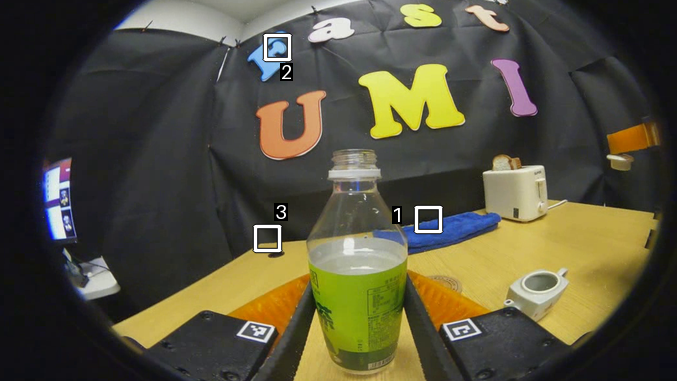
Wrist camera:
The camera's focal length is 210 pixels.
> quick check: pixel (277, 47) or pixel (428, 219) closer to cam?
Pixel (428, 219).
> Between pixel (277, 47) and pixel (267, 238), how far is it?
957 millimetres.
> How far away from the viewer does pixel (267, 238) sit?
731 millimetres.
